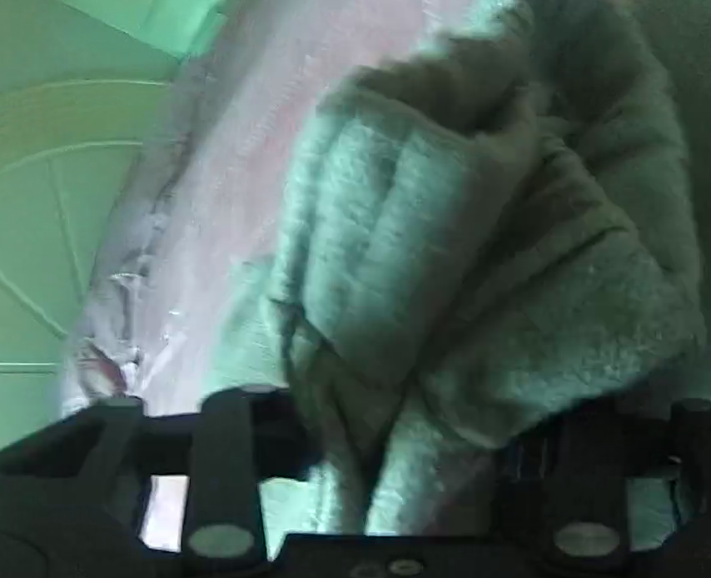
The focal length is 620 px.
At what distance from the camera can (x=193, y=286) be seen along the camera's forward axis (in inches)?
28.04

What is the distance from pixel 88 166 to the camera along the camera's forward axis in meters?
1.525

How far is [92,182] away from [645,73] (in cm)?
158.6

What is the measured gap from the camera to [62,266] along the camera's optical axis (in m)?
1.333

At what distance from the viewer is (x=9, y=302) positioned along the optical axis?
1.208m

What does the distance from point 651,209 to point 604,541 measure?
6.8 centimetres

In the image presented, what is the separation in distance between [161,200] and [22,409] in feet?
1.703

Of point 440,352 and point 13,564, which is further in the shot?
point 440,352

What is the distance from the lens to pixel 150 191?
1104mm

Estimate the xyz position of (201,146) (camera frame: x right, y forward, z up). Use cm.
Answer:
(-25.4, 97.9, 22.7)

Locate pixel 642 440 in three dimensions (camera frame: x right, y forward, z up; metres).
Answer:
(0.043, 0.085, -0.024)

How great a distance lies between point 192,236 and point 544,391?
2.443 ft

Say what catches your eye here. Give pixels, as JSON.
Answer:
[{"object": "pants", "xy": [489, 235]}]

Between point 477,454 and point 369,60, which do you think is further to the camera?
point 369,60

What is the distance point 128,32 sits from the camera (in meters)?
1.957

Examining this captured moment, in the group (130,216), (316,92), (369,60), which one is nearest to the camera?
(369,60)

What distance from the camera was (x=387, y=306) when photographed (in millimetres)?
105

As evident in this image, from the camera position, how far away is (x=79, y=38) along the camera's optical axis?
5.868ft
